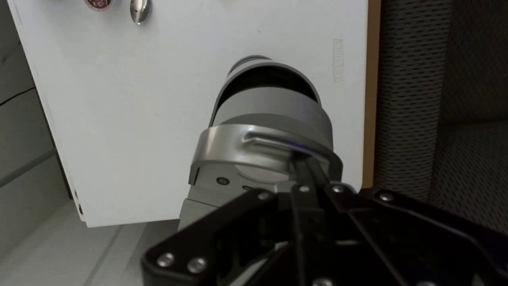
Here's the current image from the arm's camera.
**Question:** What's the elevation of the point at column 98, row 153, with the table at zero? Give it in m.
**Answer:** around 0.000m

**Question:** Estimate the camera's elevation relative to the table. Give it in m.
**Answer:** around 0.570m

